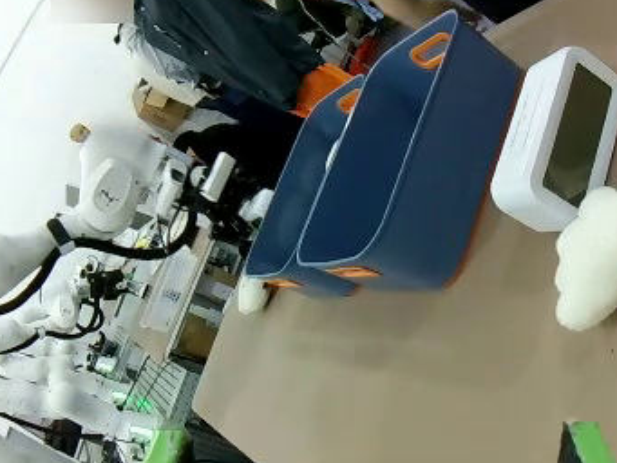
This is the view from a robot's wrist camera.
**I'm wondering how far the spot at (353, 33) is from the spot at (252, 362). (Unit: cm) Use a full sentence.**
The distance separating the spot at (252, 362) and the spot at (353, 33) is roughly 314.3 centimeters.

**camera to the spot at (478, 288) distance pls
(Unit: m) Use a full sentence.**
The spot at (478, 288) lies at roughly 0.562 meters from the camera.

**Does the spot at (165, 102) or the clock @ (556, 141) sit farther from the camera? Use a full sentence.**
Between the spot at (165, 102) and the clock @ (556, 141), the greater distance from the camera belongs to the spot at (165, 102).

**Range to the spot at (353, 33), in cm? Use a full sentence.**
The spot at (353, 33) appears at a camera distance of 381.7 centimeters.

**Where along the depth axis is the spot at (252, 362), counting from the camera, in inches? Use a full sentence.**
The spot at (252, 362) is at a depth of 40.3 inches.

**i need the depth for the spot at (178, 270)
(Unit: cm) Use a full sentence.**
The spot at (178, 270) lies at roughly 226.2 centimeters from the camera.

